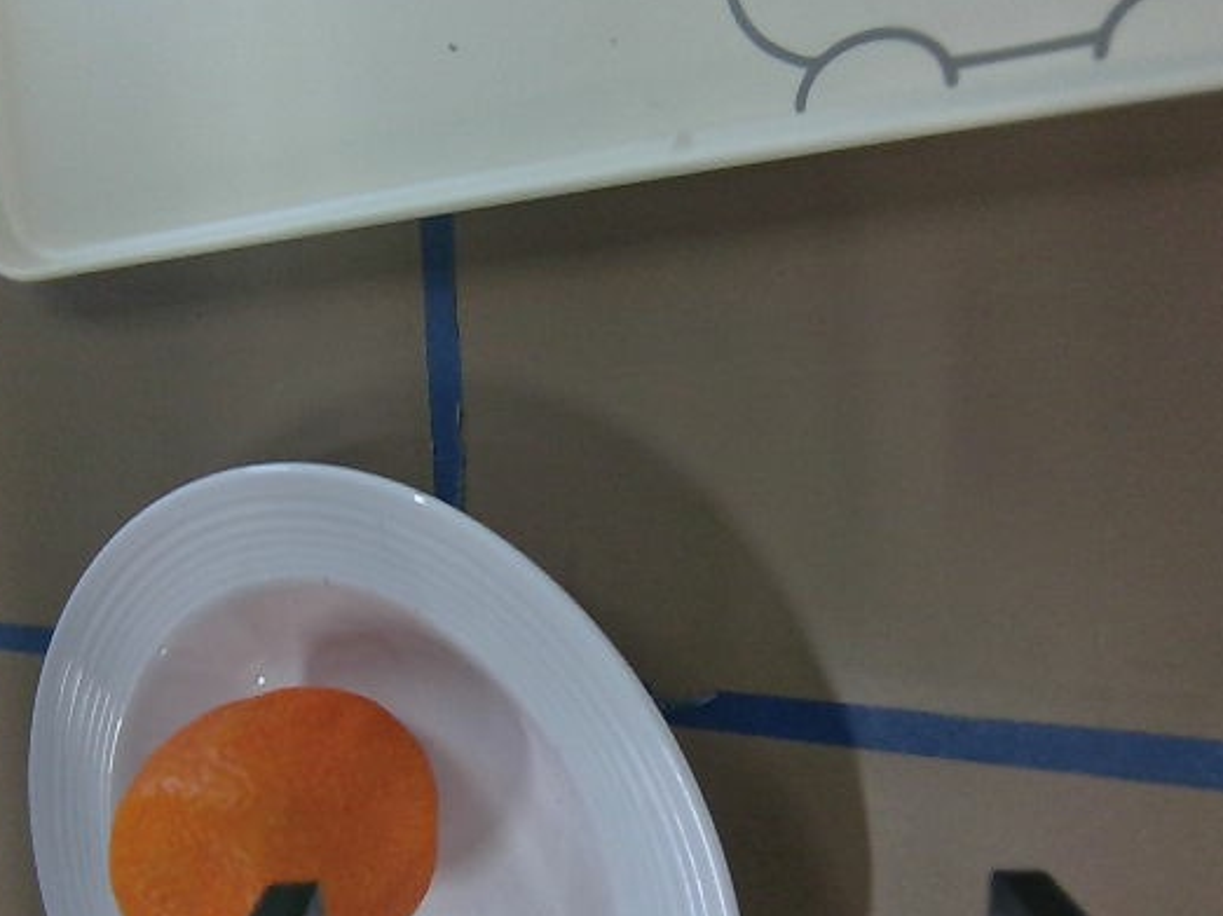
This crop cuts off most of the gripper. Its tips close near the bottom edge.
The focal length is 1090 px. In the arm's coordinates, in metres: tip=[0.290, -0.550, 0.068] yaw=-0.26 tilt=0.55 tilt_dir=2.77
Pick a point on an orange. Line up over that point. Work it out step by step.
Orange: pixel (301, 781)
Going straight down, the gripper lands at: (828, 765)
Error right in the image: about -0.095 m
Error up in the image: about -0.002 m
Image right, in the arm's axes = (cos(yaw), sin(yaw)) = (cos(-0.26), sin(-0.26)) = (0.966, -0.257)
Image up, in the arm's axes = (-sin(yaw), cos(yaw)) = (0.257, 0.966)
Move = error right * image right + error up * image up = -0.095 * (0.966, -0.257) + (-0.002) * (0.257, 0.966) = (-0.092, 0.022) m
Goal = tip + move = (0.290, -0.550) + (-0.092, 0.022) = (0.198, -0.528) m
Distance to move = sqrt((-0.092)^2 + 0.022^2) = 0.095 m
Lined up already (within 0.02 m)? 0.095 >= 0.02, so no
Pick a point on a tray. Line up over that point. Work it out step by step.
Tray: pixel (151, 101)
Going straight down, the gripper lands at: (828, 765)
Error right in the image: about -0.188 m
Error up in the image: about 0.167 m
Image right, in the arm's axes = (cos(yaw), sin(yaw)) = (cos(-0.26), sin(-0.26)) = (0.966, -0.257)
Image up, in the arm's axes = (-sin(yaw), cos(yaw)) = (0.257, 0.966)
Move = error right * image right + error up * image up = -0.188 * (0.966, -0.257) + 0.167 * (0.257, 0.966) = (-0.139, 0.210) m
Goal = tip + move = (0.290, -0.550) + (-0.139, 0.210) = (0.151, -0.340) m
Distance to move = sqrt((-0.139)^2 + 0.210^2) = 0.252 m
Lined up already (within 0.02 m)? 0.252 >= 0.02, so no
